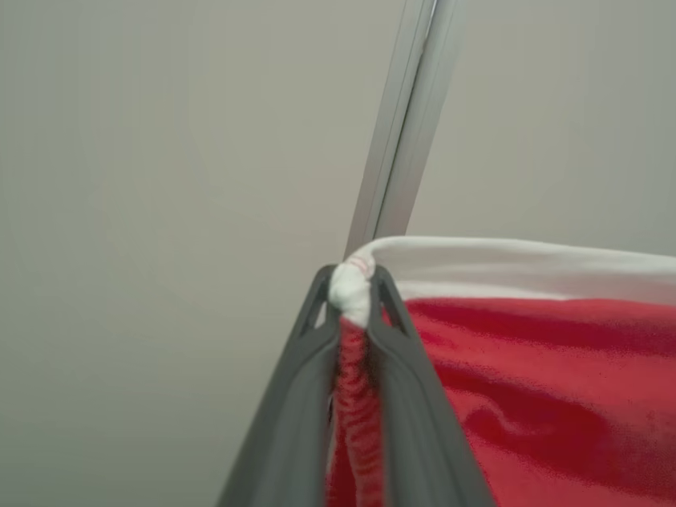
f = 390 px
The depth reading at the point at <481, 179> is 18.0 inches.
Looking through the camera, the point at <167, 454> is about 20.7 inches away.
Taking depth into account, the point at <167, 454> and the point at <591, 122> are 26.9 inches apart.
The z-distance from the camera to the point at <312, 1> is 15.4 inches.
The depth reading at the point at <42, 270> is 17.3 inches.
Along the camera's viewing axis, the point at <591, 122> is 17.7 inches out.
